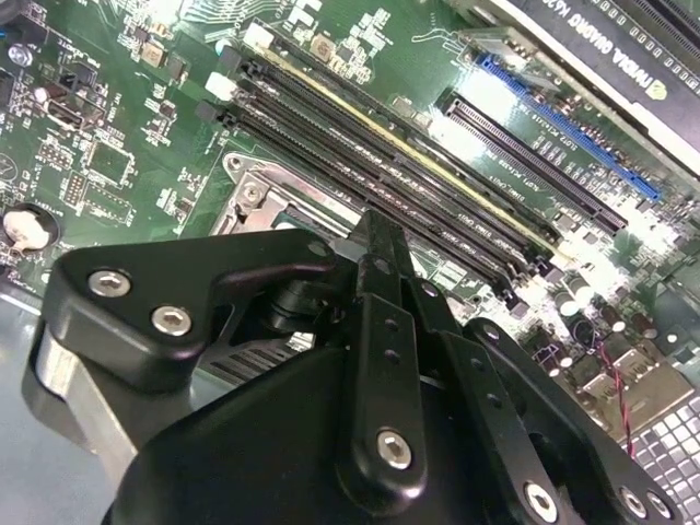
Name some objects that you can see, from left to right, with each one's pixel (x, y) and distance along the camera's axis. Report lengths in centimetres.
1. green motherboard: [105, 138]; 17.9 cm
2. red and black wire: [619, 383]; 18.8 cm

